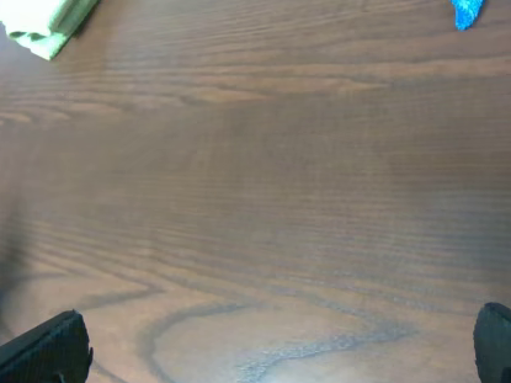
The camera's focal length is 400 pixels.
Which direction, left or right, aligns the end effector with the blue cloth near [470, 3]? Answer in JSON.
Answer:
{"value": "right"}
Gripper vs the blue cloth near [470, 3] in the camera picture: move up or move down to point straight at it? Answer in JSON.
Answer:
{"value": "up"}
